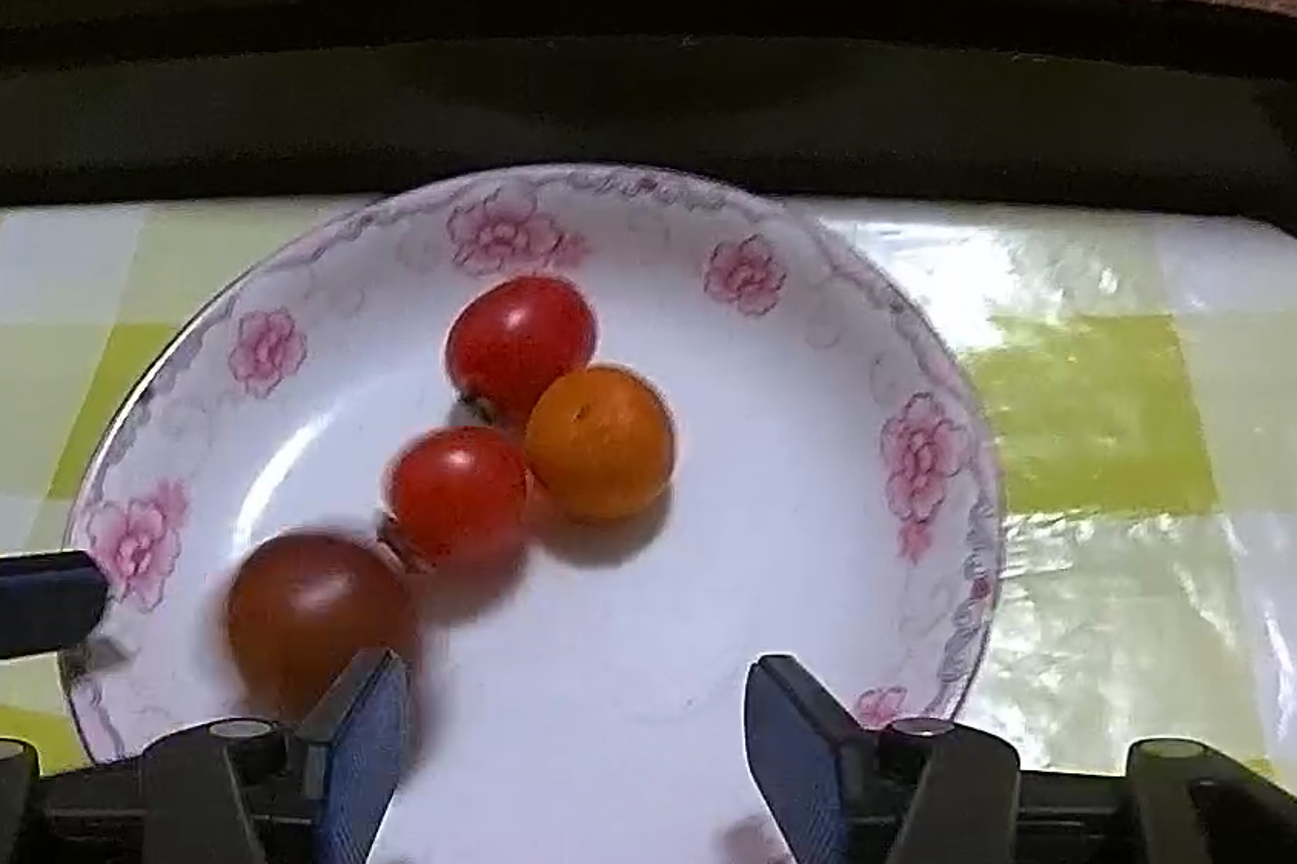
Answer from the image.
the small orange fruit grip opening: 30 mm.
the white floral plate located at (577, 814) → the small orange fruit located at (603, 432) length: 74 mm.
